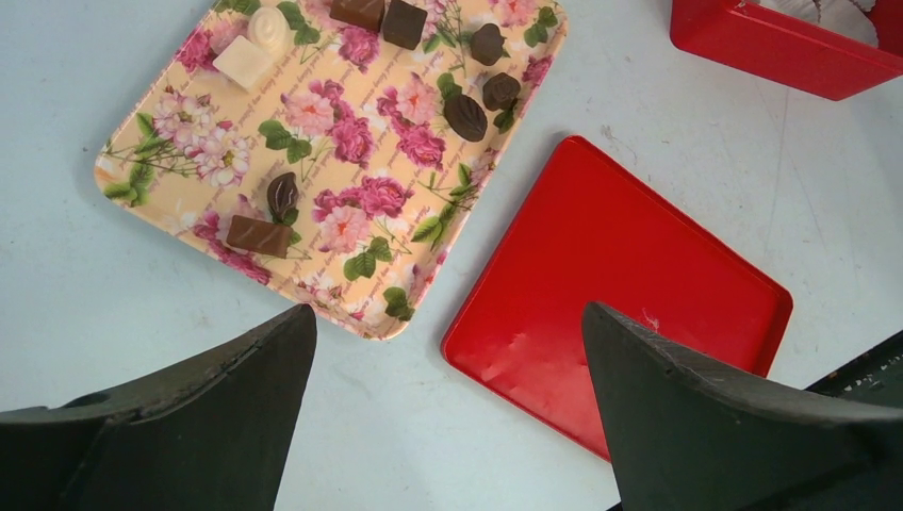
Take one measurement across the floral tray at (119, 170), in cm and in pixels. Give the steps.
Real size ~ 21.6 cm
Edges: (196, 27), (486, 185)
Apparent size = sqrt((486 - 196)**2 + (185 - 27)**2) = 330 px
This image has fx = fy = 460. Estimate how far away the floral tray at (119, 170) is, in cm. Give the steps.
Depth = focal length * real size / apparent size = 460 * 21.6 / 330 = 30.1 cm
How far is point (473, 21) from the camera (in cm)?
35.2
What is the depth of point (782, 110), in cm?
42.2
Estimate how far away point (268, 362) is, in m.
0.11
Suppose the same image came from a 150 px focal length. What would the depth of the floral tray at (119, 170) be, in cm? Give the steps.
Depth = focal length * real size / apparent size = 150 * 21.6 / 330 = 9.8 cm
